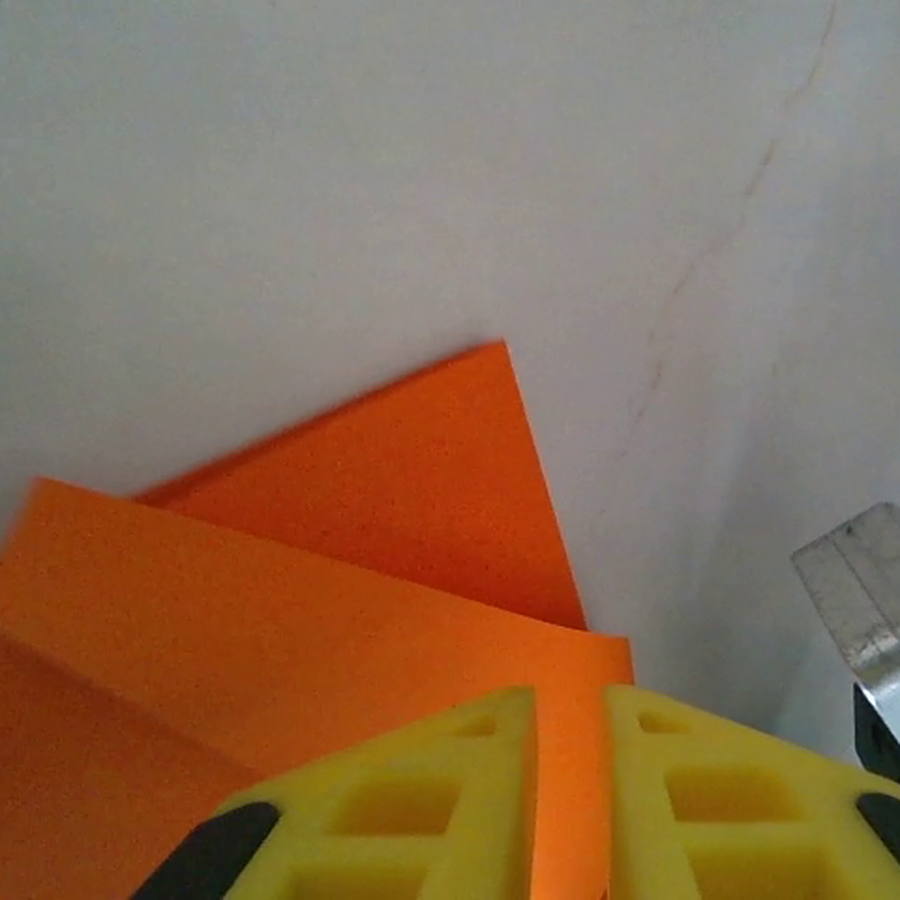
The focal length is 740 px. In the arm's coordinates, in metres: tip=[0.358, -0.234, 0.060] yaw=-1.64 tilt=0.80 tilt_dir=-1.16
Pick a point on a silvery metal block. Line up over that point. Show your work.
Silvery metal block: at (891, 600)
Spot straight below the gripper: (414, 645)
Error right in the image ≈ 0.060 m
Error up in the image ≈ 0.006 m
Image right, in the arm's axes = (cos(yaw), sin(yaw)) = (cos(-1.64), sin(-1.64)) = (-0.069, -0.998)
Image up, in the arm's axes = (-sin(yaw), cos(yaw)) = (0.998, -0.069)
Move = error right × image right + error up × image up = 0.060 × (-0.069, -0.998) + 0.006 × (0.998, -0.069) = (0.002, -0.060) m
Goal = tip + move = (0.358, -0.234) + (0.002, -0.060) = (0.360, -0.294) m
Length of the move = √(0.002² + (-0.060)²) = 0.060 m
Lined up to begin with (within 0.02 m)? 0.060 ≥ 0.02, so no
